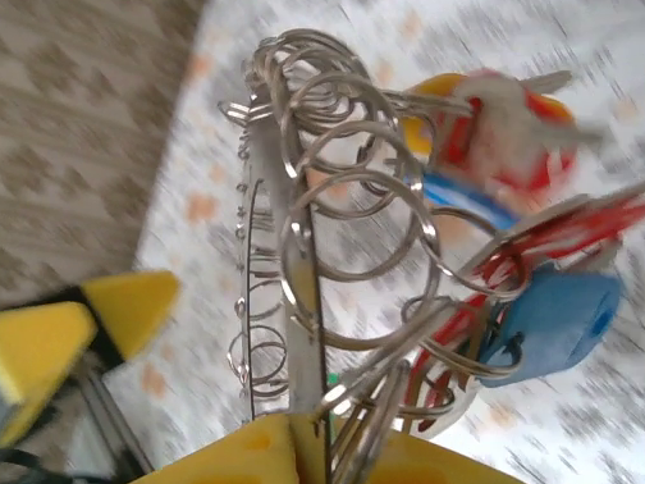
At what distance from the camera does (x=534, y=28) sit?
268 mm

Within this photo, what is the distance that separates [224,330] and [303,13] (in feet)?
0.99

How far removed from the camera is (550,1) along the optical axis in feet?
0.86

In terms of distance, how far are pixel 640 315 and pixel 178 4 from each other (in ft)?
2.47

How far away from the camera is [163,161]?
754 mm

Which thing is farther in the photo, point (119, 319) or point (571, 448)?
point (119, 319)

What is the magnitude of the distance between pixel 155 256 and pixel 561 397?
52.8 cm

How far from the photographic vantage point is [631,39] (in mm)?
226

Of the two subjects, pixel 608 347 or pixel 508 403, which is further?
pixel 508 403

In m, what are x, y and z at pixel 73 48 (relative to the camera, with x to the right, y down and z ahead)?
(-0.341, -0.266, 0.675)

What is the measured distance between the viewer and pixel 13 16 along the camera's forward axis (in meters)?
0.63

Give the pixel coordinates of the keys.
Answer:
(536,314)

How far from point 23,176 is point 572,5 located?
67.0 centimetres

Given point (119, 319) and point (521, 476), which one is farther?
point (119, 319)

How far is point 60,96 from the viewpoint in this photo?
67.4 cm

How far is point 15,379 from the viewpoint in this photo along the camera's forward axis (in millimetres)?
176

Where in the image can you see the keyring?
(287, 290)

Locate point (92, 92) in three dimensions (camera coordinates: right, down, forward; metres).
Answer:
(-0.325, -0.211, 0.697)

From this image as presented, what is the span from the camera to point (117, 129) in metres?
0.72
